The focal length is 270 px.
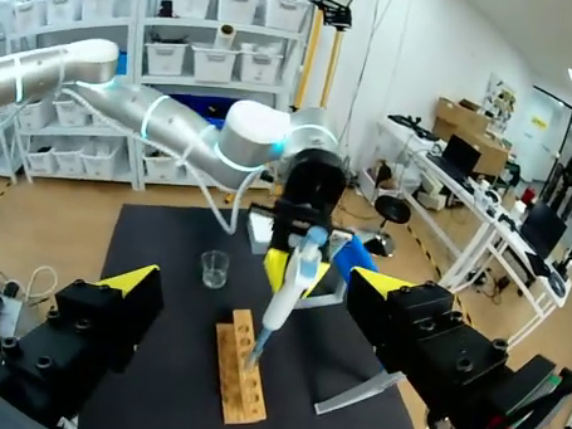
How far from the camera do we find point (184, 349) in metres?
0.498

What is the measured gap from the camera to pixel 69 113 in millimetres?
1415

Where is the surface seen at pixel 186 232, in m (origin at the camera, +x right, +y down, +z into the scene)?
(-0.301, 0.059, 0.774)

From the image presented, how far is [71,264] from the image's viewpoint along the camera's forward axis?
1.250 meters

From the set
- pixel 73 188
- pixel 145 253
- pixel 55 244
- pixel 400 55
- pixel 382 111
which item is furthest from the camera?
pixel 382 111

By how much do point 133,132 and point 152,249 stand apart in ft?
1.188

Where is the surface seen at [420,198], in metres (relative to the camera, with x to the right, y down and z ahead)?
(1.580, -0.143, 2.827)

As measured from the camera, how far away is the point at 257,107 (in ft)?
1.427

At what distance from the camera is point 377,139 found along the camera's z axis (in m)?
2.887

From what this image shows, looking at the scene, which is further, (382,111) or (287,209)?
(382,111)

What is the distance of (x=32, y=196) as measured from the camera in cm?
149.8

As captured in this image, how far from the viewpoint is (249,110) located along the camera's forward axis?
42.5cm

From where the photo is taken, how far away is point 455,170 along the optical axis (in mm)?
1818

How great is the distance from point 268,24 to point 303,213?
5.573ft

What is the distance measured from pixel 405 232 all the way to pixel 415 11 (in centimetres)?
232.6

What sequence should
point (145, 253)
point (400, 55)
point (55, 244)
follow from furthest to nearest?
point (400, 55) → point (55, 244) → point (145, 253)

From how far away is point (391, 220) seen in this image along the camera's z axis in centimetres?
186.3

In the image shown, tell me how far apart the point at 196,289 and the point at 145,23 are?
5.408ft

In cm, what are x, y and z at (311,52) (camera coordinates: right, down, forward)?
(19.3, -106.4, 152.5)

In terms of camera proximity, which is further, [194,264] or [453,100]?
[453,100]

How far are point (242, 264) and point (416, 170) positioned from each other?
2.801 m

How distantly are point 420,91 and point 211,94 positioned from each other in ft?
7.799
